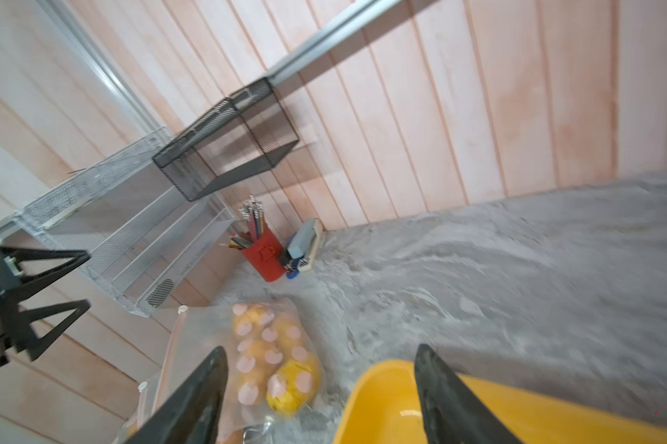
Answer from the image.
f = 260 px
Q: What would it take, sideways and vertically, for the arm to point at the yellow tray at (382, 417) in centimetres?
A: 6.8 centimeters to the right and 24.2 centimeters down
Q: How far to go forward till I'm level with the yellow tray in centimetres?
A: 10.6 centimeters
